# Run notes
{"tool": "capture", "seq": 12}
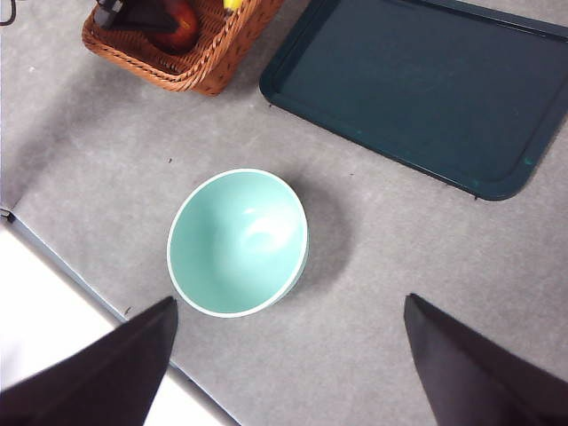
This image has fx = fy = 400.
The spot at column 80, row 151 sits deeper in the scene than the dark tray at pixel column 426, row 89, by 113mm.
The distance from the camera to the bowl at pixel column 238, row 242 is 364mm.
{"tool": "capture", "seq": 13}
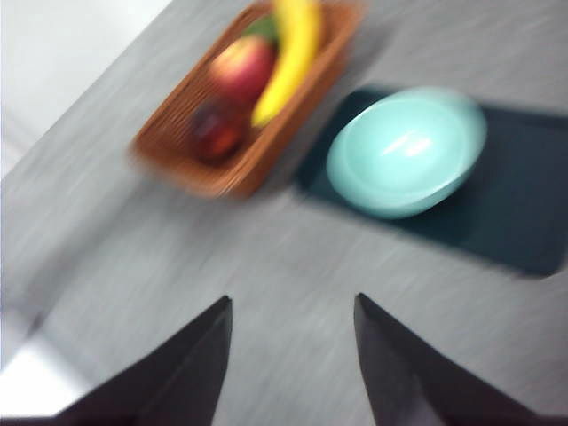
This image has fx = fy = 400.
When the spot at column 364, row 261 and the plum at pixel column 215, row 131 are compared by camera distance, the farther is the plum at pixel column 215, row 131.
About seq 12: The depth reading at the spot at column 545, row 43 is 339mm.
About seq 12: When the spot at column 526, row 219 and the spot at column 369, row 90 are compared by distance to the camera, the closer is the spot at column 526, row 219.
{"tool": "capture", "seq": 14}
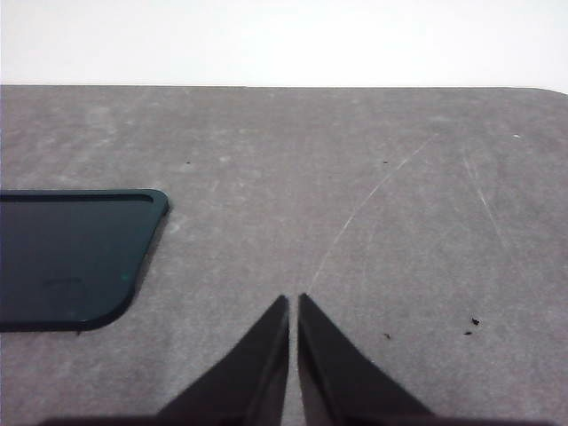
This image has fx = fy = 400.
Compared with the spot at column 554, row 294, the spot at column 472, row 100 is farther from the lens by 360mm.
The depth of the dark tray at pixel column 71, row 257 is 306mm.
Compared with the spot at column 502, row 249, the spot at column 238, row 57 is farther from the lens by 320mm.
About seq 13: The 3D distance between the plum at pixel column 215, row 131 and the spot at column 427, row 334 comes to 309mm.
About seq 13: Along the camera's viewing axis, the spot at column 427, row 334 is 318mm out.
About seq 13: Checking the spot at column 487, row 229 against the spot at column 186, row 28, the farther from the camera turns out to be the spot at column 186, row 28.
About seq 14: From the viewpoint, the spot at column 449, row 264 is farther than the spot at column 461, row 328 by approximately 52mm.
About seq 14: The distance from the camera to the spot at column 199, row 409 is 68mm.
